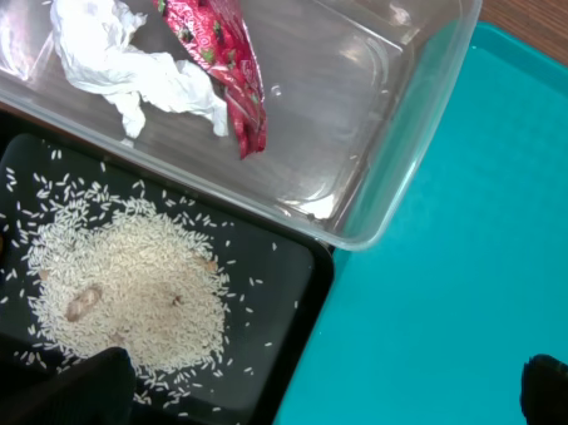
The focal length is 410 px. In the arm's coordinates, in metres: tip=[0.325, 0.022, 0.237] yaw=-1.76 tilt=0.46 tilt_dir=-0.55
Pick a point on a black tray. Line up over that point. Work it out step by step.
Black tray: at (292, 276)
Spot straight below the gripper: (278, 258)
Error right in the image ≈ 0.011 m
Error up in the image ≈ -0.014 m
Image right, in the arm's axes = (cos(yaw), sin(yaw)) = (cos(-1.76), sin(-1.76)) = (-0.188, -0.982)
Image up, in the arm's axes = (-sin(yaw), cos(yaw)) = (0.982, -0.188)
Move = error right × image right + error up × image up = 0.011 × (-0.188, -0.982) + (-0.014) × (0.982, -0.188) = (-0.016, -0.008) m
Target = tip + move = (0.325, 0.022) + (-0.016, -0.008) = (0.309, 0.014) m
Distance to move = √((-0.016)² + (-0.008)²) = 0.018 m
Lined up to begin with (within 0.02 m)? 0.018 < 0.02, so yes
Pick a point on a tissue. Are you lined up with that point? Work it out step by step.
Tissue: at (129, 69)
Spot straight below the gripper: (278, 258)
Error right in the image ≈ -0.103 m
Error up in the image ≈ 0.133 m
Image right, in the arm's axes = (cos(yaw), sin(yaw)) = (cos(-1.76), sin(-1.76)) = (-0.188, -0.982)
Image up, in the arm's axes = (-sin(yaw), cos(yaw)) = (0.982, -0.188)
Move = error right × image right + error up × image up = -0.103 × (-0.188, -0.982) + 0.133 × (0.982, -0.188) = (0.150, 0.076) m
Target = tip + move = (0.325, 0.022) + (0.150, 0.076) = (0.475, 0.098) m
Distance to move = √(0.150² + 0.076²) = 0.168 m
Lined up (within 0.02 m)? 0.168 ≥ 0.02, so no
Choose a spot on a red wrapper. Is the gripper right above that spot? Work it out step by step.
Red wrapper: at (227, 63)
Spot straight below the gripper: (278, 258)
Error right in the image ≈ -0.038 m
Error up in the image ≈ 0.141 m
Image right, in the arm's axes = (cos(yaw), sin(yaw)) = (cos(-1.76), sin(-1.76)) = (-0.188, -0.982)
Image up, in the arm's axes = (-sin(yaw), cos(yaw)) = (0.982, -0.188)
Move = error right × image right + error up × image up = -0.038 × (-0.188, -0.982) + 0.141 × (0.982, -0.188) = (0.146, 0.011) m
Target = tip + move = (0.325, 0.022) + (0.146, 0.011) = (0.471, 0.033) m
Distance to move = √(0.146² + 0.011²) = 0.146 m
Lined up (within 0.02 m)? 0.146 ≥ 0.02, so no
